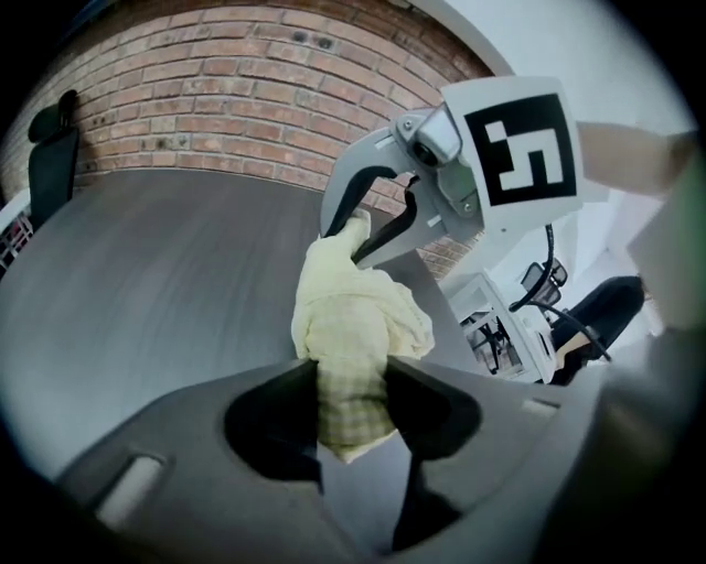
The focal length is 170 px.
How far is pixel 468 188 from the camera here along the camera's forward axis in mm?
90

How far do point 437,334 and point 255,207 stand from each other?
481 millimetres

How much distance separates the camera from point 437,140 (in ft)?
0.219

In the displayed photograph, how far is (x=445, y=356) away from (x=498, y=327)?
1.956 meters

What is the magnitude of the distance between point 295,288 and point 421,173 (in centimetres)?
21.1

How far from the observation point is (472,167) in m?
0.067

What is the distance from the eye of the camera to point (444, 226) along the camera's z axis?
11.8 cm

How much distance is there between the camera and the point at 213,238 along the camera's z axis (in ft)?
0.783

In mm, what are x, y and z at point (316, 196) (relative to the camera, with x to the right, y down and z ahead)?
(-117, -260, 496)

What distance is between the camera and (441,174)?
0.090 m

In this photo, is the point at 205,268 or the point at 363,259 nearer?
the point at 363,259

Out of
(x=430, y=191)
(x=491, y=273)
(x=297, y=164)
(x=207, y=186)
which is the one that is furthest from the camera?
(x=491, y=273)

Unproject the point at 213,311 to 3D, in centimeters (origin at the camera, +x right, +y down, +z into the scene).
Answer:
(-16.8, 4.1, 16.6)

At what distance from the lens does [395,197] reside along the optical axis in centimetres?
60.7

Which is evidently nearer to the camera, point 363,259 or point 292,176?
point 363,259

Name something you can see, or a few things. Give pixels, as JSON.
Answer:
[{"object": "pants", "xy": [359, 315]}]

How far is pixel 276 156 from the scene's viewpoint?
0.425 metres

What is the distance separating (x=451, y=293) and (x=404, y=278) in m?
0.836
